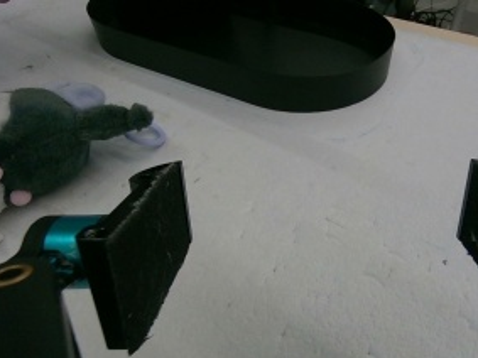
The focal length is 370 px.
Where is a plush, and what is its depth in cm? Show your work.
Location: (12, 154)
Edges: (5, 94), (51, 190)
Apparent size = √((51 - 5)² + (190 - 94)²) = 106 px
Real size ≈ 5.3 cm
Depth = focal length · real size / apparent size = 370 · 5.3 / 106 = 18.5 cm
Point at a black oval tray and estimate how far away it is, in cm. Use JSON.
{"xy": [291, 56], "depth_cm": 33.4}
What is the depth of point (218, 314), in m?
0.167
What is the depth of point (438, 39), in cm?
36.1
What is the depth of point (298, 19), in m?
0.376
